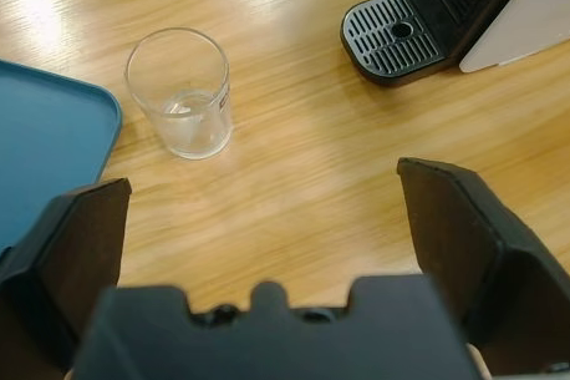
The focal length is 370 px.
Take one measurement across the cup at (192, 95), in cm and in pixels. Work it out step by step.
True size ≈ 10.2 cm
Edge pixels: (151, 34), (225, 145)
Size in pixels = √((225 − 151)² + (145 − 34)²) = 133 px
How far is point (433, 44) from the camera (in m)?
0.333
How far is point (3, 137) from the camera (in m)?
0.332
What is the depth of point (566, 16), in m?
0.313
